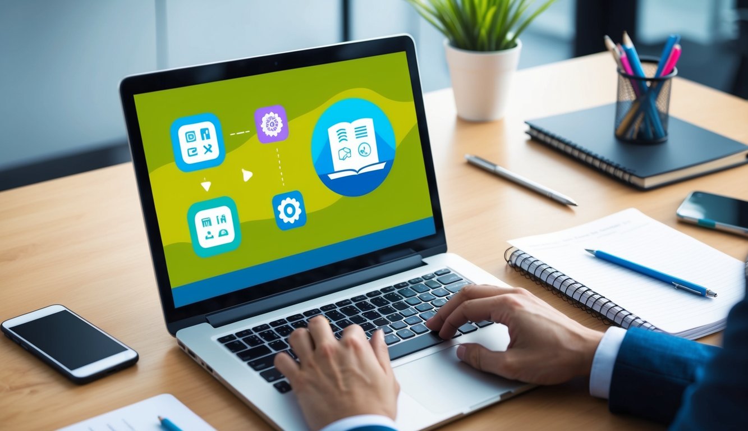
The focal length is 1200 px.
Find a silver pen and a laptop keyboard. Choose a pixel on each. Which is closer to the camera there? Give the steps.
Silver pen: at (518, 179), depth ~ 139.8 cm
Laptop keyboard: at (363, 313), depth ~ 111.9 cm
Comparison: 111.9 < 139.8
Answer: laptop keyboard
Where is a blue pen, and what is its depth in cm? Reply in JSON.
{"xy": [654, 274], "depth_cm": 117.1}
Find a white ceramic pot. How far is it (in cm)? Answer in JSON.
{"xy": [482, 81], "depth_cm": 155.7}
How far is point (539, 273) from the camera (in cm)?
118.8
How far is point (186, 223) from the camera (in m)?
1.099
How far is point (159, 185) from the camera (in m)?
1.088
